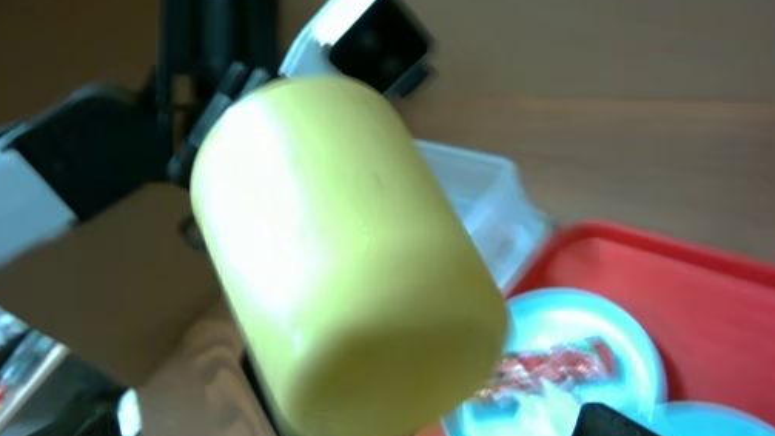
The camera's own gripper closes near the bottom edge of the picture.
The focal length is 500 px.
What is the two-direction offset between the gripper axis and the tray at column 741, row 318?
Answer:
right: 11.5 inches, down: 5.2 inches
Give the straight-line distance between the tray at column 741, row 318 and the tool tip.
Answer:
15.8 inches
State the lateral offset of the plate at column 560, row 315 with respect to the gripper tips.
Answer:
right: 7.6 inches
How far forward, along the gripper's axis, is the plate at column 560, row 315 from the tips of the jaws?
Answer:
12.6 inches
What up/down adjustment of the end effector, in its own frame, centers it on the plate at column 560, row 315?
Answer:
down: 7.1 inches
